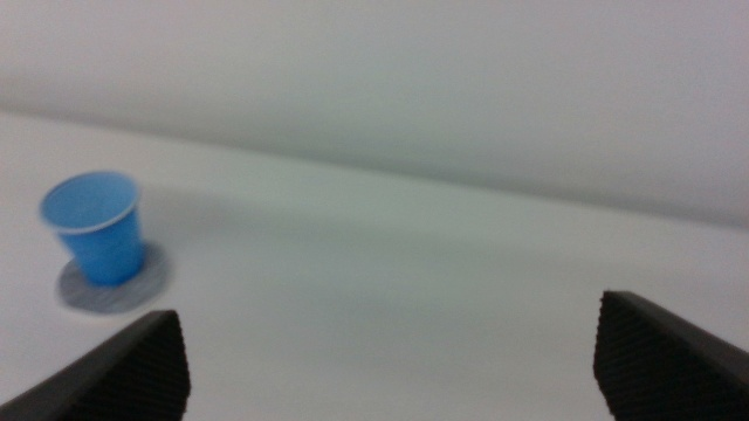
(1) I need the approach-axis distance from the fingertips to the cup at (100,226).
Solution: 11 inches
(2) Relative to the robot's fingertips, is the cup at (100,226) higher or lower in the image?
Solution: higher
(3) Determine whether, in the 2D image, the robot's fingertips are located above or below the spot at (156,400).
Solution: above
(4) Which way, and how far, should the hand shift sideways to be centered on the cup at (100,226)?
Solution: 8 inches to the left
